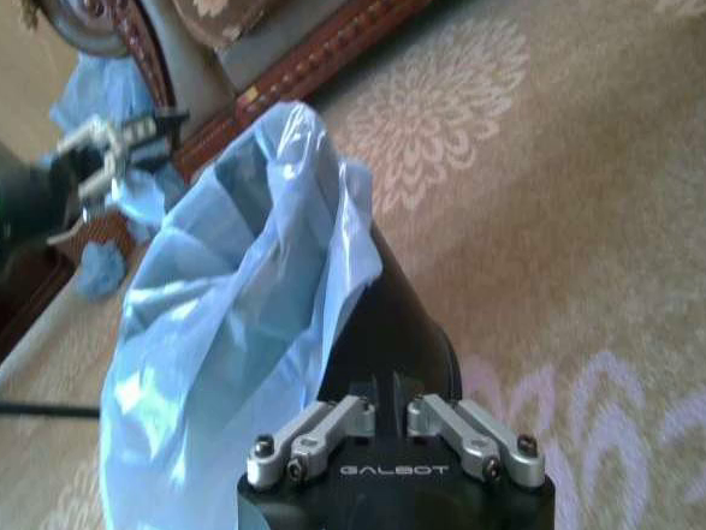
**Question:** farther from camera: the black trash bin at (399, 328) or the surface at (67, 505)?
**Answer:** the surface at (67, 505)

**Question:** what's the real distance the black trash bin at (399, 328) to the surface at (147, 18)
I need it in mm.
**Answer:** roughly 869 mm

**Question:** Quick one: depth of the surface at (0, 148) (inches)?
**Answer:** roughly 78.2 in

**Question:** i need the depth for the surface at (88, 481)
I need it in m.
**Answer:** roughly 0.814 m

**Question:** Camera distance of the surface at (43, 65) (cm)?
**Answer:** roughly 206.7 cm

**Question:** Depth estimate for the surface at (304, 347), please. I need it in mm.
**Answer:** roughly 256 mm

